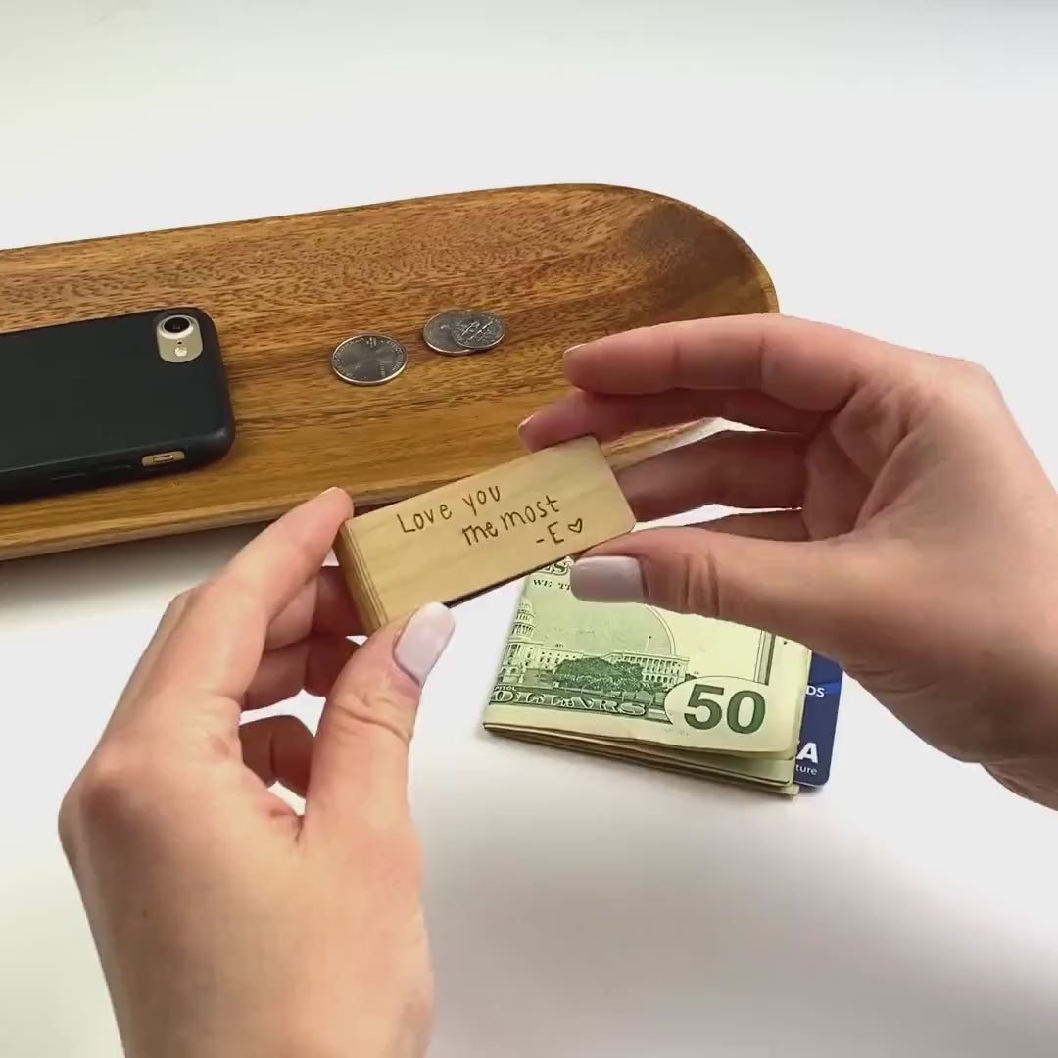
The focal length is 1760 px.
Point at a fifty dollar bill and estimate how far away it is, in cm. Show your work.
Location: (649, 686)
Opposite edges: (505, 650), (797, 721)
Apparent span = sqrt((797 - 505)**2 + (721 - 650)**2) = 301 px
Actual span ~ 7.9 cm
Distance from the camera = focal length * actual span / apparent span = 1760 * 7.9 / 301 = 46.2 cm
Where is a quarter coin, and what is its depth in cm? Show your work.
Location: (368, 360)
Opposite edges: (331, 362), (407, 357)
Apparent span = sqrt((407 - 331)**2 + (362 - 357)**2) = 76 px
Actual span ~ 2.2 cm
Distance from the camera = focal length * actual span / apparent span = 1760 * 2.2 / 76 = 50.9 cm
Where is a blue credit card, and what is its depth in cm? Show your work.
Location: (818, 723)
Opposite edges: (810, 785), (827, 658)
Apparent span = sqrt((827 - 810)**2 + (785 - 658)**2) = 128 px
Actual span ~ 3.3 cm
Distance from the camera = focal length * actual span / apparent span = 1760 * 3.3 / 128 = 45.4 cm
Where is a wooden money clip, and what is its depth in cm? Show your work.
Location: (480, 530)
Opposite edges: (345, 579), (616, 481)
Apparent span = sqrt((616 - 345)**2 + (579 - 481)**2) = 288 px
Actual span ~ 6.7 cm
Distance from the camera = focal length * actual span / apparent span = 1760 * 6.7 / 288 = 40.9 cm
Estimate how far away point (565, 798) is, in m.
0.447
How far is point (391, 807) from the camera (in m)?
0.352
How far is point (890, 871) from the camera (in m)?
0.434
